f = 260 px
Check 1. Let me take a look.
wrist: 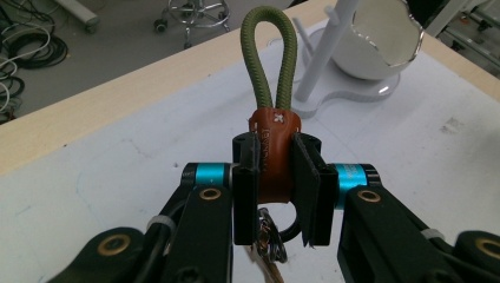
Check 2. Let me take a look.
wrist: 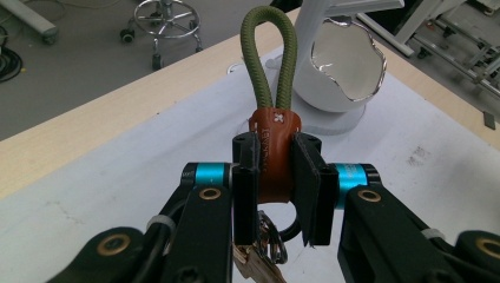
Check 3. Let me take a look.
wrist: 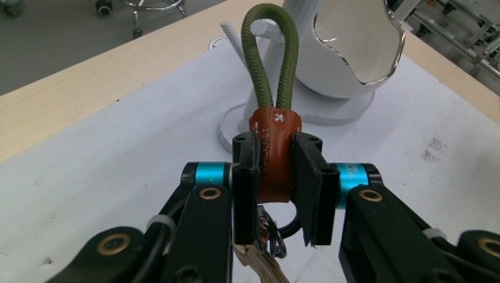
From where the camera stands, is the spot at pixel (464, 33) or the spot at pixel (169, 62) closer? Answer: The spot at pixel (169, 62)
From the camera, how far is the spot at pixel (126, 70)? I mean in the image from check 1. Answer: 117.9 cm
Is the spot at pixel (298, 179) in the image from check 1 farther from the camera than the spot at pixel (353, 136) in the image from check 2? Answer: No
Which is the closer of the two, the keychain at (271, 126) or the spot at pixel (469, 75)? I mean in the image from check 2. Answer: The keychain at (271, 126)
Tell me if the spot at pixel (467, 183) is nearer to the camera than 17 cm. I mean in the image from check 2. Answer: No
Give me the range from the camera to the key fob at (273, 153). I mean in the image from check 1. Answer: 9.9 cm
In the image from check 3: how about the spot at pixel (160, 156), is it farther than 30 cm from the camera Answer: No
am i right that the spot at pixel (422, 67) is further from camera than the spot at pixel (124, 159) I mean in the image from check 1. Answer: Yes
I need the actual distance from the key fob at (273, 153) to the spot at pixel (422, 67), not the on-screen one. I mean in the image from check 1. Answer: 51.3 cm
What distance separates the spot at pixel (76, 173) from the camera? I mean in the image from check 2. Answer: 27.1 cm
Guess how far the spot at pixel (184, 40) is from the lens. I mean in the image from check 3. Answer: 34.8 cm
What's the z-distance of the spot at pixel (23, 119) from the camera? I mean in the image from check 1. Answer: 30.6 cm
